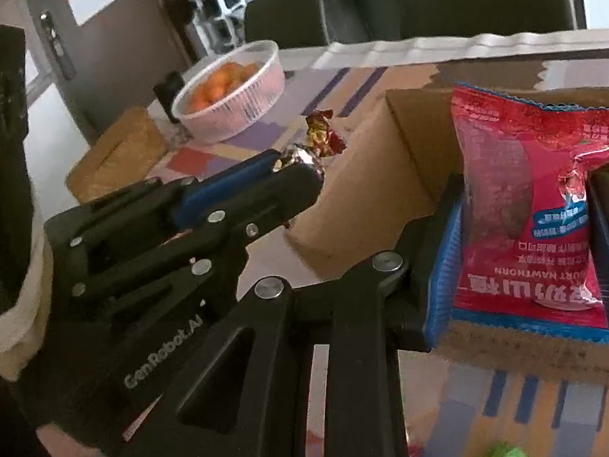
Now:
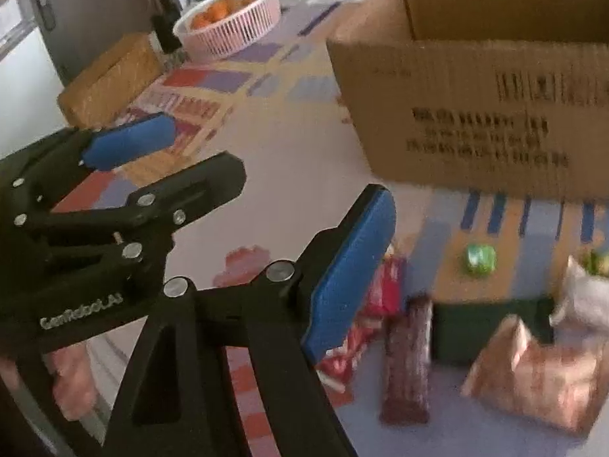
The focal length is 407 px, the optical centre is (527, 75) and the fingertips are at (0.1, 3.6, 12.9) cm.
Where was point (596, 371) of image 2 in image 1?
out of view
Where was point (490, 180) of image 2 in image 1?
[520, 358]
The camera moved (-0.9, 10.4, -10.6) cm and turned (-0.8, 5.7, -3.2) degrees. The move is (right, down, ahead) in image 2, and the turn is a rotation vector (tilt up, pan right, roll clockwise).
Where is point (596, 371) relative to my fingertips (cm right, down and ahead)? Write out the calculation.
Match in image 1: out of view, so can't triangulate
Depth by eye: about 18.4 cm
Right of the camera: about 3.9 cm
Down from the camera: about 16.8 cm
From the fingertips = (right, down, depth) - fingertips = (3.9, 16.8, 18.4) - (0.1, 3.6, 12.9) = (3.8, 13.2, 5.5) cm
Between the fingers? no
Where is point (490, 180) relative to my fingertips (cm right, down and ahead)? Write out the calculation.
Match in image 1: (520, 358)
Lens distortion: too large to triangulate
Depth by eye: about 32.8 cm
Right of the camera: about -3.1 cm
Down from the camera: about 8.7 cm
From the fingertips = (right, down, depth) - fingertips = (-3.1, 8.7, 32.8) - (0.1, 3.6, 12.9) = (-3.2, 5.1, 19.9) cm
Between the fingers? no
